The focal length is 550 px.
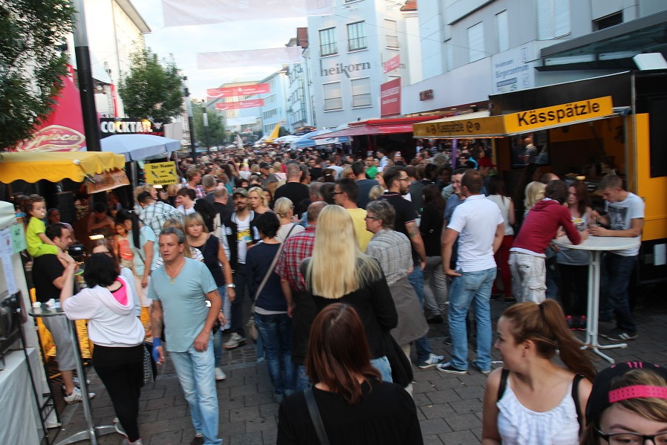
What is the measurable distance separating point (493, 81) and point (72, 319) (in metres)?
13.7

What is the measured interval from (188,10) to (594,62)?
9091mm

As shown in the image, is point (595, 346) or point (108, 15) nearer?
point (595, 346)

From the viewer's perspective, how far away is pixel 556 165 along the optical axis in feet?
31.1

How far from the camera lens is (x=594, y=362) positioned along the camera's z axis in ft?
17.6

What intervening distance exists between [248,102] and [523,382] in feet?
134

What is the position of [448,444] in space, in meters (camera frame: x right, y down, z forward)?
(0.84, 1.64, 4.09)

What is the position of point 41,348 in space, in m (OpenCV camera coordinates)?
(-2.68, 1.15, 4.98)

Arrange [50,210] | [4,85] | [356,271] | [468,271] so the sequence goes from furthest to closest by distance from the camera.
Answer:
[50,210]
[4,85]
[468,271]
[356,271]

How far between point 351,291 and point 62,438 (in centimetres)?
304

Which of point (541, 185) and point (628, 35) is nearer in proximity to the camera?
point (541, 185)

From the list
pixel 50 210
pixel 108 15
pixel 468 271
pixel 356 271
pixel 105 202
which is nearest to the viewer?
pixel 356 271

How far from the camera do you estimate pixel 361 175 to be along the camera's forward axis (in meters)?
8.33

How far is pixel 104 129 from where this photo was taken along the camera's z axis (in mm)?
15918

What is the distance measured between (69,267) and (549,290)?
5488 mm

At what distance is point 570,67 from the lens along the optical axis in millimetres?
13227

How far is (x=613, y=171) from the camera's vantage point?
6887mm

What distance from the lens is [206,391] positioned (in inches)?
162

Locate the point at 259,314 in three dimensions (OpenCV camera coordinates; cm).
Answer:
(-64, 80, 476)

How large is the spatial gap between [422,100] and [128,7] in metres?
26.1

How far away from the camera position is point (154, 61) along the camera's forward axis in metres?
26.8

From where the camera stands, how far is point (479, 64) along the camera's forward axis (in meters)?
16.2

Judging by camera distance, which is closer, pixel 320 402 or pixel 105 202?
pixel 320 402
